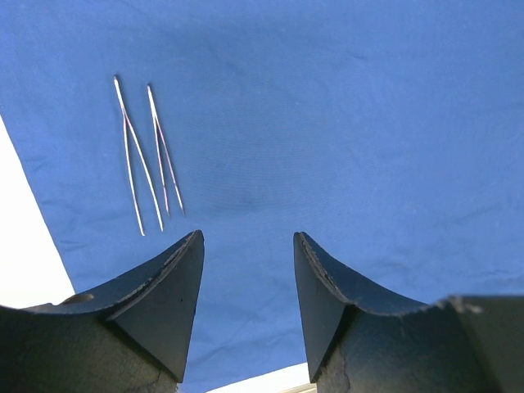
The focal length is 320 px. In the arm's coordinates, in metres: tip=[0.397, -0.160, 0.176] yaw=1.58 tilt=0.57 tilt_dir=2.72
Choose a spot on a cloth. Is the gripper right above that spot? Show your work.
Cloth: at (357, 123)
Where the gripper would land: (213, 158)
Gap right in the picture ≈ 0.139 m
Gap up in the picture ≈ 0.027 m
Picture right, in the arm's axes = (cos(yaw), sin(yaw)) = (cos(1.58), sin(1.58)) = (-0.009, 1.000)
Picture up, in the arm's axes = (-sin(yaw), cos(yaw)) = (-1.000, -0.009)
Move = gap right × picture right + gap up × picture up = 0.139 × (-0.009, 1.000) + 0.027 × (-1.000, -0.009) = (-0.028, 0.139) m
Goal = tip + move = (0.397, -0.160) + (-0.028, 0.139) = (0.369, -0.021) m
Length of the move = √((-0.028)² + 0.139²) = 0.142 m
Lined up (within 0.02 m)? 0.142 ≥ 0.02, so no
